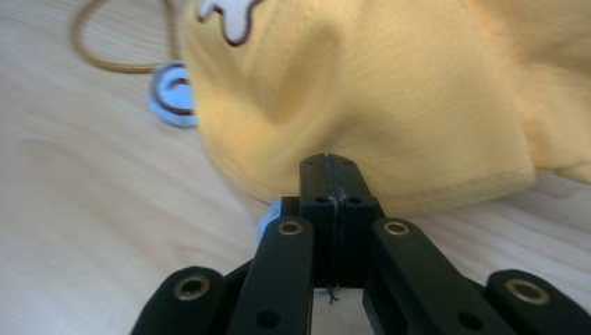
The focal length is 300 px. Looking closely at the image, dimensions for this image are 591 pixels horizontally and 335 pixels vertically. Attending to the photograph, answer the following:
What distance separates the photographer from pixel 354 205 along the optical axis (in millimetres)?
76

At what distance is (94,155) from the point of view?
16.9 centimetres

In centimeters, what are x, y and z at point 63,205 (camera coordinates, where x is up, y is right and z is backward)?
(-2.0, -11.7, -15.2)

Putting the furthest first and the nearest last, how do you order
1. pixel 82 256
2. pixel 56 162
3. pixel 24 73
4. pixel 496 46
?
1. pixel 24 73
2. pixel 56 162
3. pixel 82 256
4. pixel 496 46

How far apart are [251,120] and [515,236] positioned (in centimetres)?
13.3

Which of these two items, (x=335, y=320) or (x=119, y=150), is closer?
(x=335, y=320)

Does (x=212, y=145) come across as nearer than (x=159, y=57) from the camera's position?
Yes

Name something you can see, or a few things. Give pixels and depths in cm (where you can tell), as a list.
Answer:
- yellow cap (389, 90): 11.0 cm
- pale blue round button (268, 218)

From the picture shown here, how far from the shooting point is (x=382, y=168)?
103mm

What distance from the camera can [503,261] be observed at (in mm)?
133

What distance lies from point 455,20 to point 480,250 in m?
0.102

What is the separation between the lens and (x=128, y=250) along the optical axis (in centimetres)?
13.7

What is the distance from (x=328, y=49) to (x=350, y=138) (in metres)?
0.037

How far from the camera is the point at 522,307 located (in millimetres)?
53

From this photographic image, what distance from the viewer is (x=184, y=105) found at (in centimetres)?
18.0

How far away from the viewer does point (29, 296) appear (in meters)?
0.127

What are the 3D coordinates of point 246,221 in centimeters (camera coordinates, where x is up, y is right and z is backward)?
(-2.6, -2.3, -14.4)

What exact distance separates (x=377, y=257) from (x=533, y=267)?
0.107 m
